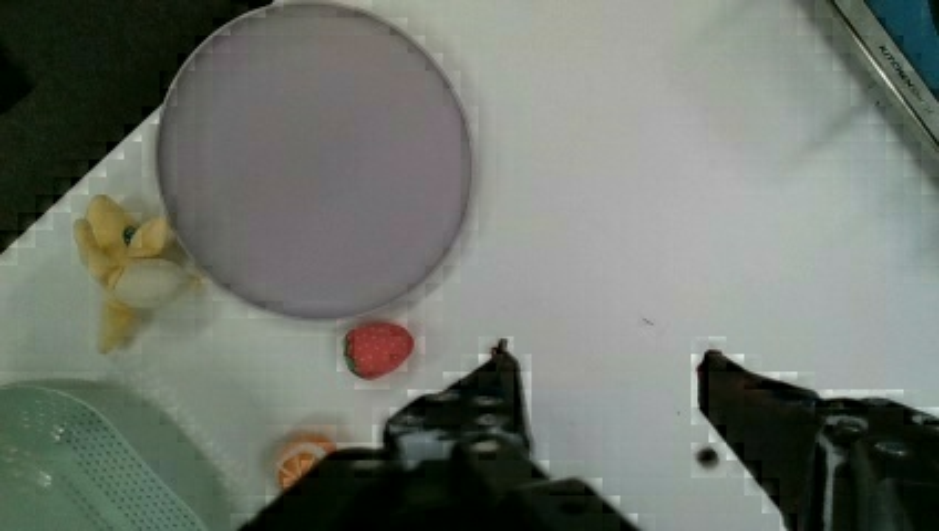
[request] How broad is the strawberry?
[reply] 5.0 cm
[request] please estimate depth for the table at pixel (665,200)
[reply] 51.1 cm
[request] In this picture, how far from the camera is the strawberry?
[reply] 48.8 cm
